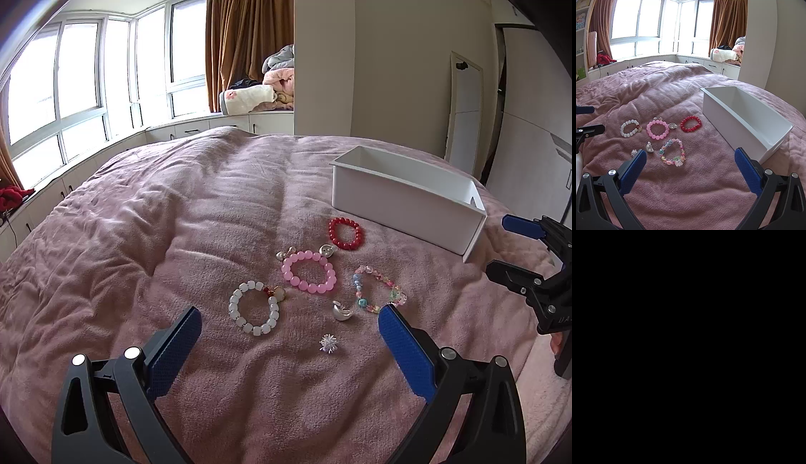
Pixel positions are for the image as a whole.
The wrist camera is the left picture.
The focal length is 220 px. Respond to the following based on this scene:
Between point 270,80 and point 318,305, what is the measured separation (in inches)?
71.13

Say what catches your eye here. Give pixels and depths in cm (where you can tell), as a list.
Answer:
- empty white box [404,207]: 33.4 cm
- white bead bracelet [254,308]
- pink bead bracelet [310,272]
- multicolour bracelet [378,288]
- red bead bracelet [345,234]
- white door [464,107]

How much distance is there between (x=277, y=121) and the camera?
1.543m

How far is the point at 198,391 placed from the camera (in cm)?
16.0

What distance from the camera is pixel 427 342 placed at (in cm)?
7.0

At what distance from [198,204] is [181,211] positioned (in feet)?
0.116

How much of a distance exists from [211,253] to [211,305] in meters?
0.084

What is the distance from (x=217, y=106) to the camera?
1843mm

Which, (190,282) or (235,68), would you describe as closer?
(190,282)

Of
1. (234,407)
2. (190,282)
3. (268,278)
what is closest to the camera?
(234,407)

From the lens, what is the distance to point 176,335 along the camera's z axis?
7.9cm

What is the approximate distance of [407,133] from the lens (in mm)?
1286

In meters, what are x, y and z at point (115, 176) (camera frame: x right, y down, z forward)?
(-0.664, -0.269, 0.621)

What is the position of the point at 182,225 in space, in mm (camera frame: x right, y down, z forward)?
(-182, -35, 346)

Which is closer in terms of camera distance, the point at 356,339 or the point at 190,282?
the point at 356,339

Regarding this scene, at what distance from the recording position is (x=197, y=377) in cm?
17.2

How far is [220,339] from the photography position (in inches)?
8.06

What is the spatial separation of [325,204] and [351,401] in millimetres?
349
